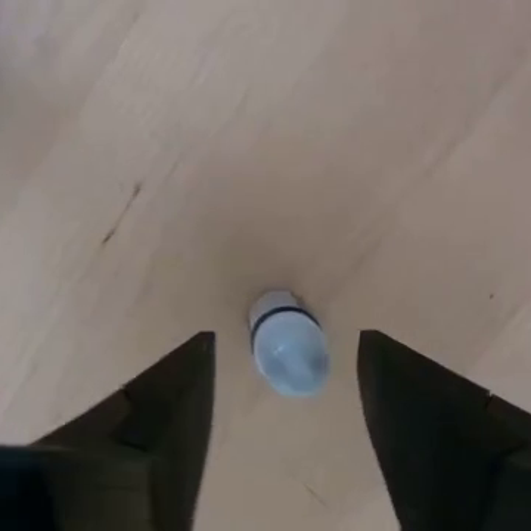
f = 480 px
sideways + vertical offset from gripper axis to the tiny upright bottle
right 0.2 centimeters and up 0.4 centimeters
